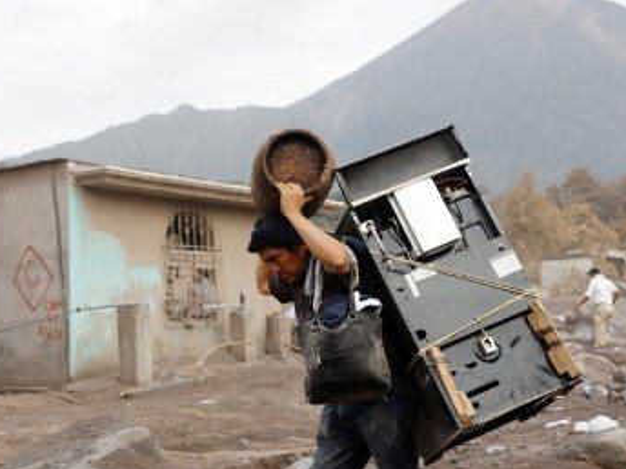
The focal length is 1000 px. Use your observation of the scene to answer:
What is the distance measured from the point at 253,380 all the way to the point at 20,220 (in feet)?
12.2

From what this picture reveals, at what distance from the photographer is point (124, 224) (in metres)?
13.4

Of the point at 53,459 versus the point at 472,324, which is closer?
the point at 472,324

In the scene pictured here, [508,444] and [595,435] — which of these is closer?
[595,435]

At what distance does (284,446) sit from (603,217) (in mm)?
71514

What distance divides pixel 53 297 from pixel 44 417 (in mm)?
3169

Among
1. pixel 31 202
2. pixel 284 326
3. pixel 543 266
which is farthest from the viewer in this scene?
pixel 543 266

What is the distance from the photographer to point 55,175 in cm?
1273

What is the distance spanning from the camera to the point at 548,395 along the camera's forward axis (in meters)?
3.65

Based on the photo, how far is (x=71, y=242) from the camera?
41.3 ft

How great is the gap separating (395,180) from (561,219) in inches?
1917

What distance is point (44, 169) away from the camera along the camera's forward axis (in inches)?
505

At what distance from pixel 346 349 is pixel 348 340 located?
0.03 meters

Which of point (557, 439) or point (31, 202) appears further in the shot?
point (31, 202)

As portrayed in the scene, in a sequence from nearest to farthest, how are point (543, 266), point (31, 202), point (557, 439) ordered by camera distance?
point (557, 439) < point (31, 202) < point (543, 266)

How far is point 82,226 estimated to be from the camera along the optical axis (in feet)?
41.9

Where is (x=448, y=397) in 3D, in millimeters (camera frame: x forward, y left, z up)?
(3415, -466, -559)

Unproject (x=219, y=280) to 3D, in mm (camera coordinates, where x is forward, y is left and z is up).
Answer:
(14970, 1406, -698)

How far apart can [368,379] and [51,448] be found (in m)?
3.01

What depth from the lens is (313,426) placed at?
940cm

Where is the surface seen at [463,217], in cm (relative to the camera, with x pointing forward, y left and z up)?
(390, -59, 7)

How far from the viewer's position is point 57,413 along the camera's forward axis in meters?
10.1

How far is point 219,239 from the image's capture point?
14981mm
